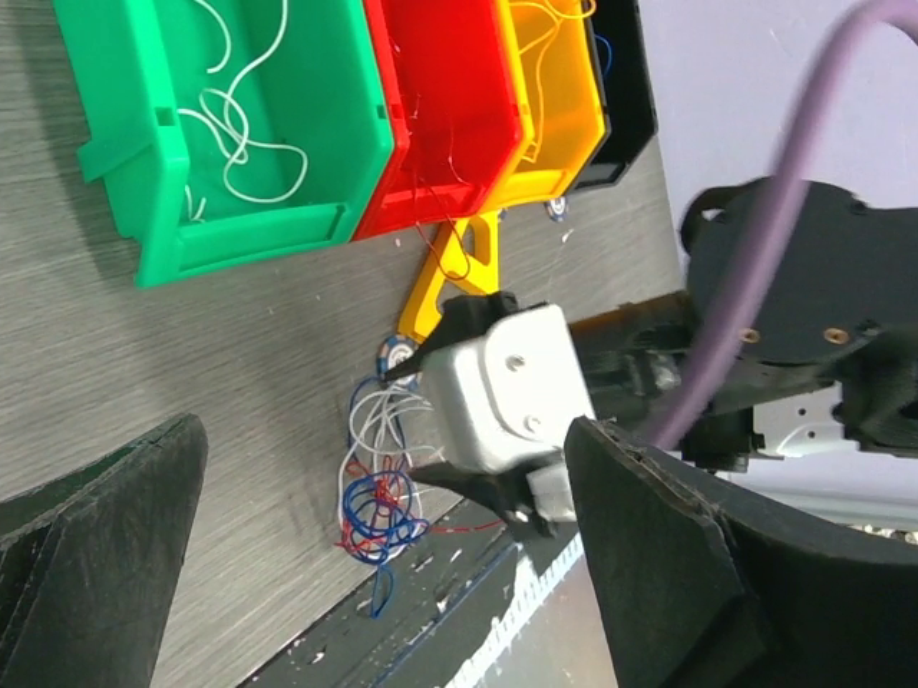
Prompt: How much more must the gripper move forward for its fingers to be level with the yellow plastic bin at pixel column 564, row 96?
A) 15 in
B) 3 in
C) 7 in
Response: A

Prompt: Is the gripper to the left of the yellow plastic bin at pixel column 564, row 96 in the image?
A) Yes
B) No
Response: A

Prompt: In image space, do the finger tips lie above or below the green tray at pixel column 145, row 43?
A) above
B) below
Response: B

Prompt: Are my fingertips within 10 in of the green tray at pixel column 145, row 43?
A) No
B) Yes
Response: B

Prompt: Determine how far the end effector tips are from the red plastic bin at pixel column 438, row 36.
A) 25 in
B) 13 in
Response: B

